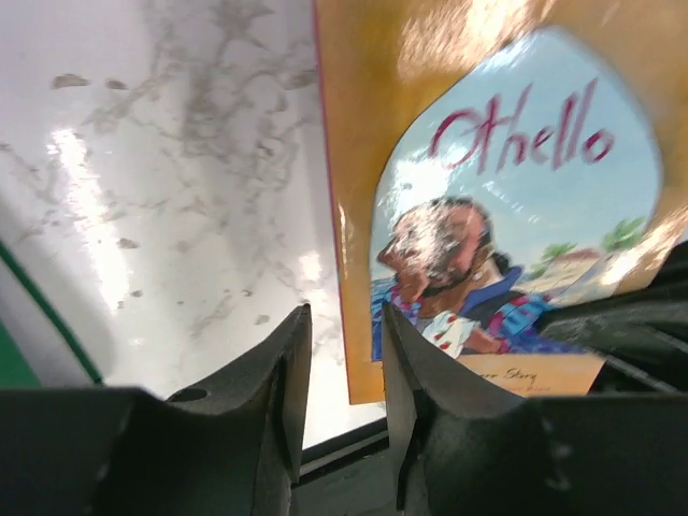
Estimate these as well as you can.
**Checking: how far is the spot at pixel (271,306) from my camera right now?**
30.9 cm

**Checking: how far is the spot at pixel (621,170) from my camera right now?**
14.2 cm

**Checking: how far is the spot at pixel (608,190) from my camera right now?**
14.7 cm

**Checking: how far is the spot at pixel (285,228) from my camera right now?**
29.2 cm

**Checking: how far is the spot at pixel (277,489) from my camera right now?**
7.8 cm

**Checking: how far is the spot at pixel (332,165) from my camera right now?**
14.1 cm

